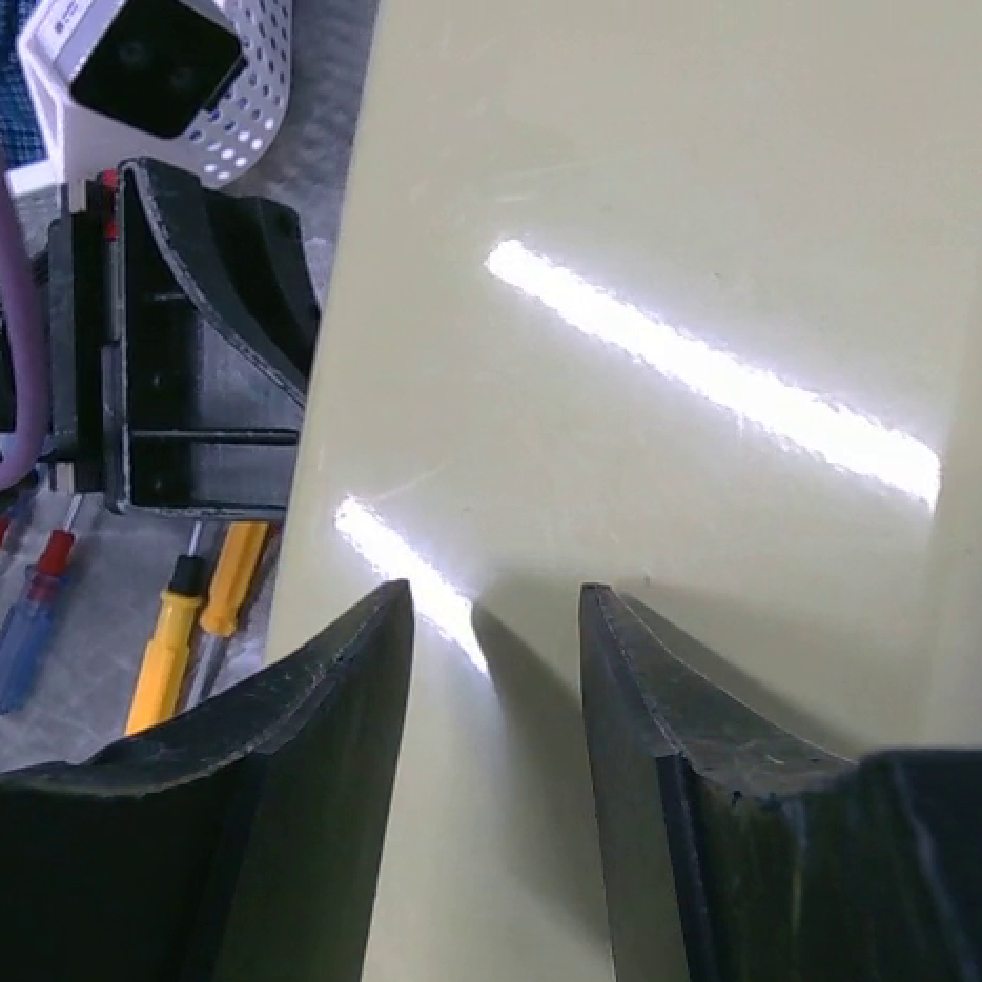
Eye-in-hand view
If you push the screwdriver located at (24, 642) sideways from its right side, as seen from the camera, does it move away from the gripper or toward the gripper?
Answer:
Away from the gripper.
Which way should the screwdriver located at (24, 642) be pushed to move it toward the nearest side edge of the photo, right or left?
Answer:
Left.
